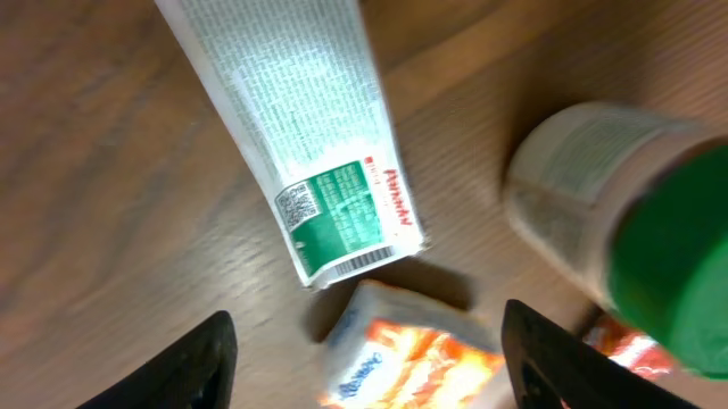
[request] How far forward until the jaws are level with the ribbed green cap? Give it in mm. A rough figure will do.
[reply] 10
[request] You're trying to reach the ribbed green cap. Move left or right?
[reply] right
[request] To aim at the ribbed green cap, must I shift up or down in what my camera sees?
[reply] up
